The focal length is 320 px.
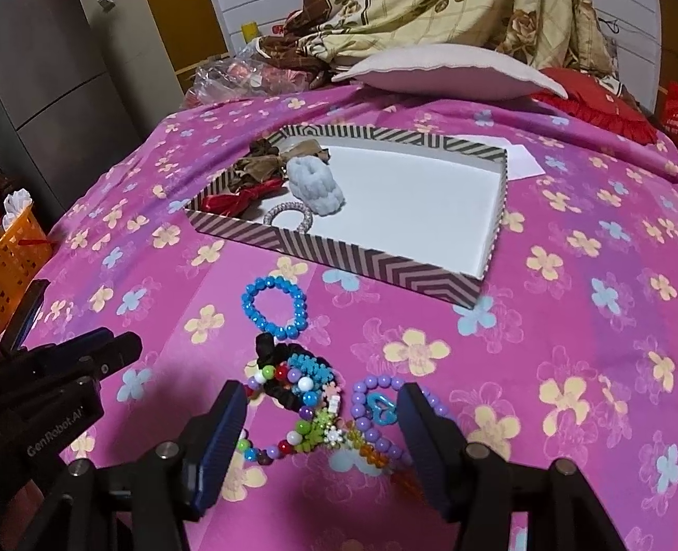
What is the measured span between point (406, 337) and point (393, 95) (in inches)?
21.60

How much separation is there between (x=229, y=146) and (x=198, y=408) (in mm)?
439

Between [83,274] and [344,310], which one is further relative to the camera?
[83,274]

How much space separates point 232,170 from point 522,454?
0.44m

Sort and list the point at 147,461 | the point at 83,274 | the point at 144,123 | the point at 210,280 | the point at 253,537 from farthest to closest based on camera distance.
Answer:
the point at 144,123 → the point at 83,274 → the point at 210,280 → the point at 253,537 → the point at 147,461

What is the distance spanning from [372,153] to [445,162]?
10.1cm

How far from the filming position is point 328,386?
19.5 cm

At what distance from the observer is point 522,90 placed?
44.4cm

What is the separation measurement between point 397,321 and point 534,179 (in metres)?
0.29

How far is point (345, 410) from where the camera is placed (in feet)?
0.65

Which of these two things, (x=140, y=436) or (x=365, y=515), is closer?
(x=365, y=515)

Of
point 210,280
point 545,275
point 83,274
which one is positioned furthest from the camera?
point 83,274

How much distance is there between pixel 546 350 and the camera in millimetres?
199

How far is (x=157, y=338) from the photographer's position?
0.27m

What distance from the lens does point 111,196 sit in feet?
1.79

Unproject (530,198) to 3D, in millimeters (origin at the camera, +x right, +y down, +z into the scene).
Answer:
(228, -96, 321)

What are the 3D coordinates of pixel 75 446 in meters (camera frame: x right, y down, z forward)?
(-0.248, 0.156, 0.189)

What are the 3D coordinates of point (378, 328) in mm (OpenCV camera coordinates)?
(30, 40, 238)

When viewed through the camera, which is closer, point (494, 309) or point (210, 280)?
point (494, 309)

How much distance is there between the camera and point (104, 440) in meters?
0.19

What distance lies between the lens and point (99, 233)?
0.43m

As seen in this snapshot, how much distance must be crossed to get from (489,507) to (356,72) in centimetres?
59.5

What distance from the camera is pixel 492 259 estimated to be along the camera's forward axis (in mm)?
267
